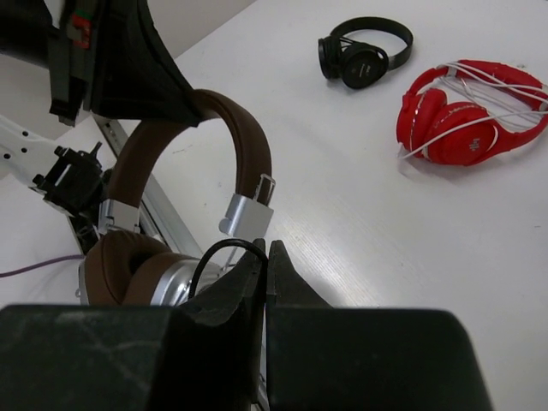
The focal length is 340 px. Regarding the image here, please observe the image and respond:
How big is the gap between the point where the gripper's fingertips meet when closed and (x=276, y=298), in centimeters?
6.8

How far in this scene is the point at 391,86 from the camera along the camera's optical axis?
0.552 meters

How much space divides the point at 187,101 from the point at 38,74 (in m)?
0.569

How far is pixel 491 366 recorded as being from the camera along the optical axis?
0.339m

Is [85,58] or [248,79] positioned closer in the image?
[85,58]

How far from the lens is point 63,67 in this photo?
0.190m

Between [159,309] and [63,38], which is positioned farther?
[63,38]

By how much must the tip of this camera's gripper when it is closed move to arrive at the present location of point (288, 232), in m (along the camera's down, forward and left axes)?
(0.022, 0.327, -0.016)

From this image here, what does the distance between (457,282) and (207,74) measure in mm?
604

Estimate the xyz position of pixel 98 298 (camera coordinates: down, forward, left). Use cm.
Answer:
(6.0, 20.9, 11.5)

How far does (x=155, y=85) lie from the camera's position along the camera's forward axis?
9.07 inches

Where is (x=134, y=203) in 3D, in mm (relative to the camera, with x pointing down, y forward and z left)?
(0, 294, 129)

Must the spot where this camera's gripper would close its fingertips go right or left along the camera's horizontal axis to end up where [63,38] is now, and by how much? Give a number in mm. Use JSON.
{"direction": "left", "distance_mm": 109}

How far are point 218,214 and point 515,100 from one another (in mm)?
464

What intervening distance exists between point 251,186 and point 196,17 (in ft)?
2.253

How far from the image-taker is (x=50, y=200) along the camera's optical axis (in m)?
0.458

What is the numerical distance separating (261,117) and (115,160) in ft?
0.971

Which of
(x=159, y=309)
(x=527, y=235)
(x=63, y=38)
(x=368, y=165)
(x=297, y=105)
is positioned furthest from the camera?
(x=297, y=105)

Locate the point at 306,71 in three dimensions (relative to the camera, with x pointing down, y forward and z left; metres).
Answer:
(-0.246, 0.625, -0.046)

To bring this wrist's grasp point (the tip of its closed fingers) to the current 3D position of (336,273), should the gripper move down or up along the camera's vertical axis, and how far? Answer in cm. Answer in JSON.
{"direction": "down", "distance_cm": 7.1}

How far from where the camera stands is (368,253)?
430 millimetres

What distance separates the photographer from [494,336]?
351 millimetres

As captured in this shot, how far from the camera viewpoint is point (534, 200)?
1.327 ft

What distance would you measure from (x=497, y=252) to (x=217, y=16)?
2.414 ft

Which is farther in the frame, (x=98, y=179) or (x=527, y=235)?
(x=98, y=179)

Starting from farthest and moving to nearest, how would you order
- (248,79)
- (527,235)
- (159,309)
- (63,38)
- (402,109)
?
(248,79)
(402,109)
(527,235)
(63,38)
(159,309)

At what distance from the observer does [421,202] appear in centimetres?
44.3
